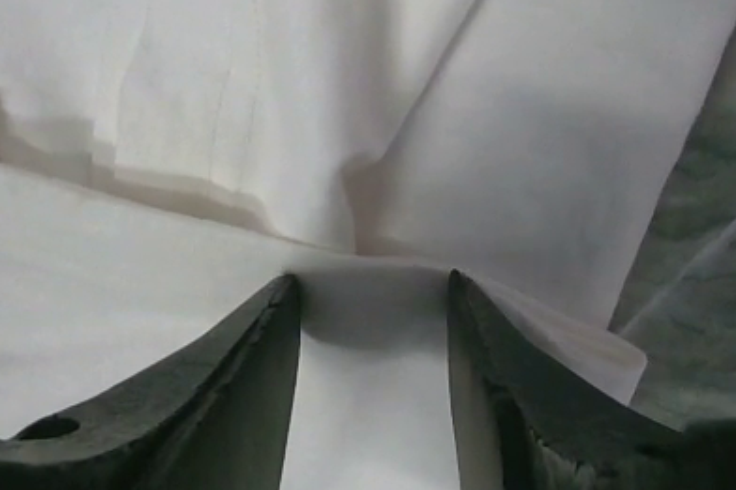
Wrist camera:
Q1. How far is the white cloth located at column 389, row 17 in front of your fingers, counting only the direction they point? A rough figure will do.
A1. 2 cm forward.

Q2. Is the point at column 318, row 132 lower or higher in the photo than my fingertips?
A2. Higher.

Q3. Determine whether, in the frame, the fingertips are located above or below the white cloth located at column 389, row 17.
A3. Below.

